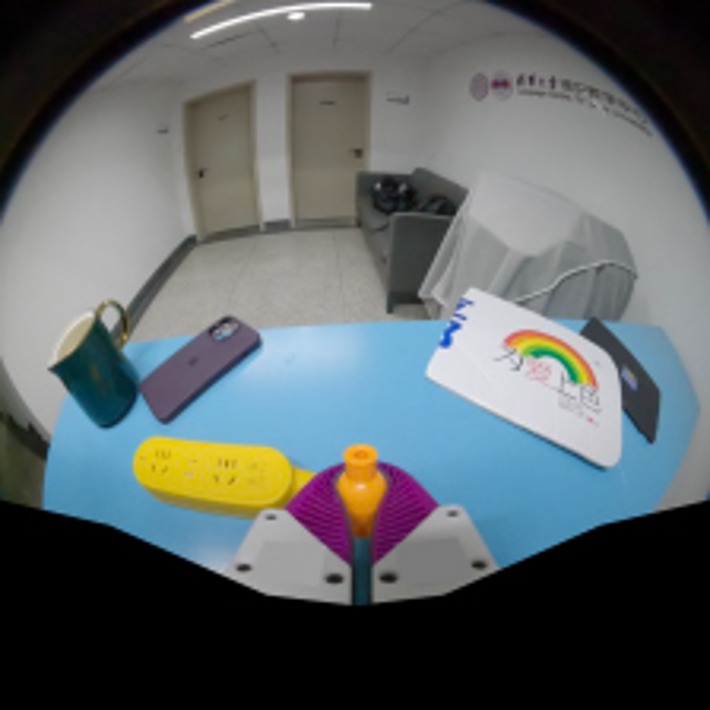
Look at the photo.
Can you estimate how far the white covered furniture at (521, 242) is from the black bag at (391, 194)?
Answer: approximately 1.919 meters
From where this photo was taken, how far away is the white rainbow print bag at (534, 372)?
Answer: approximately 0.293 meters
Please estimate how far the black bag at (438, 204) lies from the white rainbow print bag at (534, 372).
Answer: approximately 1.885 meters
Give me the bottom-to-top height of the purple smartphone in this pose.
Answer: approximately 0.015 meters
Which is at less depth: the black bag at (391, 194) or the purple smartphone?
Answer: the purple smartphone
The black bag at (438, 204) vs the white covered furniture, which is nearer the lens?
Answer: the white covered furniture
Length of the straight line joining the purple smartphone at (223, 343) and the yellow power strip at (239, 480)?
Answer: approximately 0.186 meters
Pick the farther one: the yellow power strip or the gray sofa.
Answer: the gray sofa
